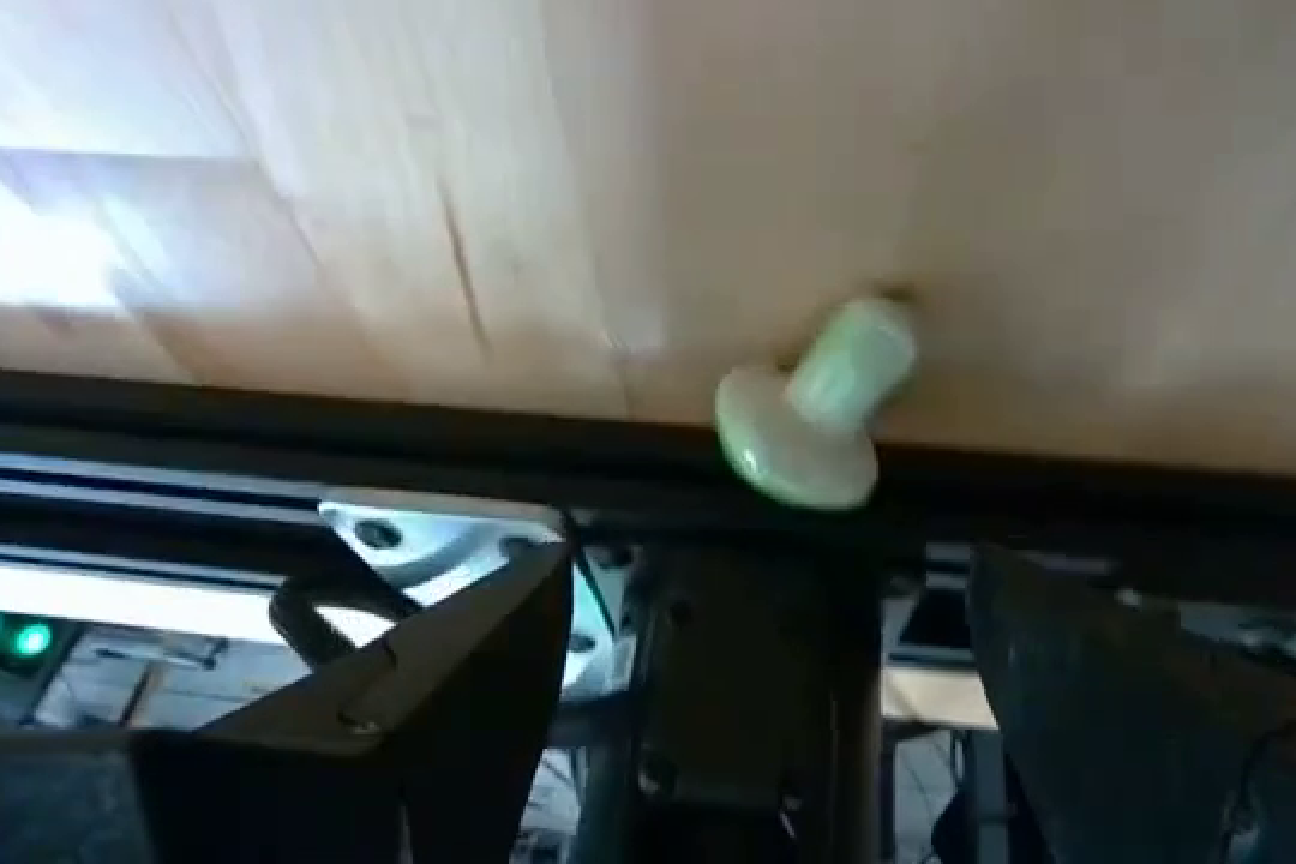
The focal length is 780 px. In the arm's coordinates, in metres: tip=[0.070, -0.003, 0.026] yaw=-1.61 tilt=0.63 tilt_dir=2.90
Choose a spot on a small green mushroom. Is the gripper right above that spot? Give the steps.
Small green mushroom: pixel (819, 409)
Spot straight below the gripper: (796, 410)
Error right in the image: about 0.003 m
Error up in the image: about 0.000 m
Image right, in the arm's axes = (cos(yaw), sin(yaw)) = (cos(-1.61), sin(-1.61)) = (-0.039, -0.999)
Image up, in the arm's axes = (-sin(yaw), cos(yaw)) = (0.999, -0.039)
Move = error right * image right + error up * image up = 0.003 * (-0.039, -0.999) + 0.000 * (0.999, -0.039) = (0.000, -0.003) m
Goal = tip + move = (0.070, -0.003) + (0.000, -0.003) = (0.070, -0.006) m
Length of the move = sqrt(0.000^2 + (-0.003)^2) = 0.003 m
Lined up (within 0.02 m)? 0.003 < 0.02, so yes
